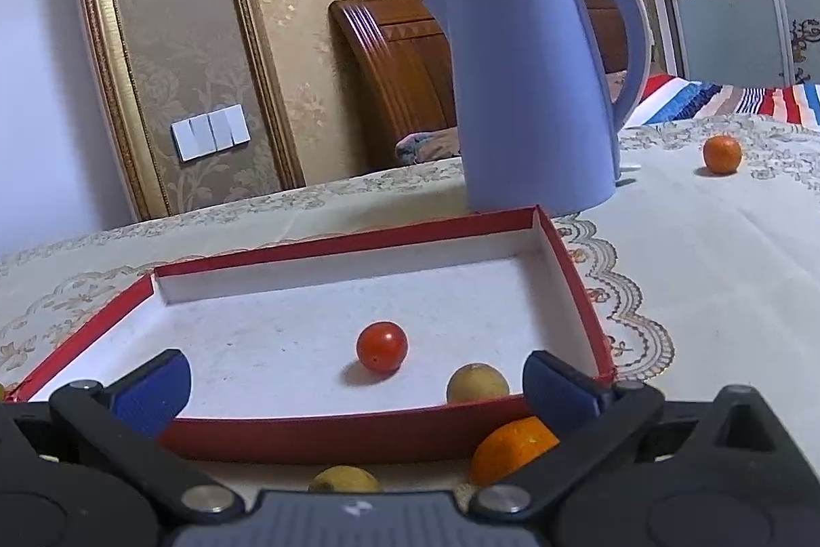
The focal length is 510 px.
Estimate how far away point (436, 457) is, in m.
0.188
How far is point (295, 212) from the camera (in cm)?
61.9
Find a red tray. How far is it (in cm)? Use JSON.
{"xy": [344, 438], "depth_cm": 19.1}
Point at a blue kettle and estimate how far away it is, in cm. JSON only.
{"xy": [534, 86], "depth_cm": 39.6}
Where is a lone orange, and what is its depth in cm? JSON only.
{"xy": [722, 154], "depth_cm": 39.5}
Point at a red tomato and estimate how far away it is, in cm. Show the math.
Pixel: (383, 346)
Edge pixels: (364, 368), (400, 328)
Size in the image = sqrt((400 - 364)^2 + (368 - 328)^2) = 54 px
Actual size: about 2.8 cm
Depth = focal length * actual size / size in the image = 510 * 2.8 / 54 = 26.4 cm
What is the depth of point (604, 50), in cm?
192.1
